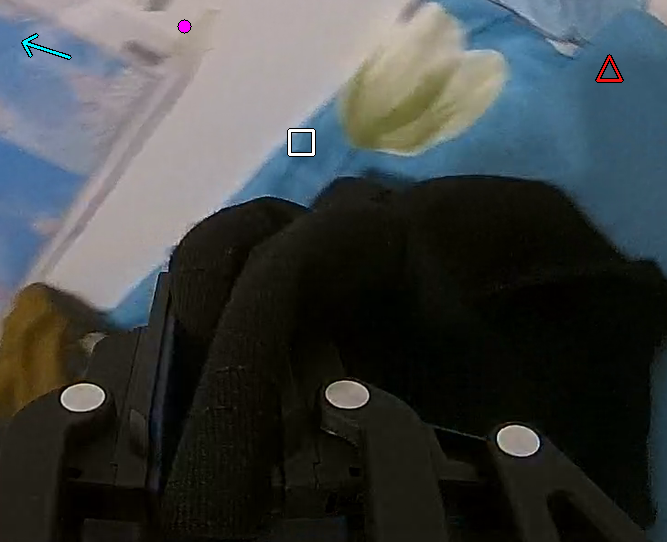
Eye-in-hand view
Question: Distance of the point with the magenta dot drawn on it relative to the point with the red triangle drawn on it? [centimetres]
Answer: Roughly 27.0cm.

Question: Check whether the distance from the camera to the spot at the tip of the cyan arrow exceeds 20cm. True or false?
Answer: true

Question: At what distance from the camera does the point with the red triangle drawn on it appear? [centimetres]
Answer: 26.0cm from the camera.

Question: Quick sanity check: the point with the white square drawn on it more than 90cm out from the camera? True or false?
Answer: false

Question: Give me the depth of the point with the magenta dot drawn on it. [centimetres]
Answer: The depth is 34.2cm.

